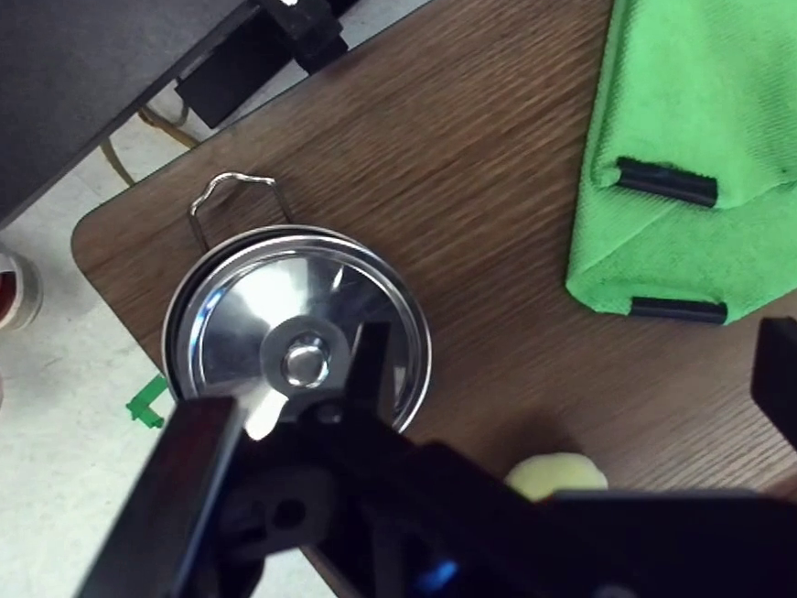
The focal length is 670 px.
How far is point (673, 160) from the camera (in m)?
0.288
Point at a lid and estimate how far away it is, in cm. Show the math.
Position in the image: (279, 294)
Edge pixels: (166, 338), (426, 322)
Span in pixels = √((426 - 166)² + (338 - 322)²) = 260 px
Actual span ≈ 10.0 cm
Depth = focal length × actual span / span in pixels = 670 × 10.0 / 260 = 25.8 cm
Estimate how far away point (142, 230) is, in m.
0.275
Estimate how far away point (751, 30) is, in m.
0.271
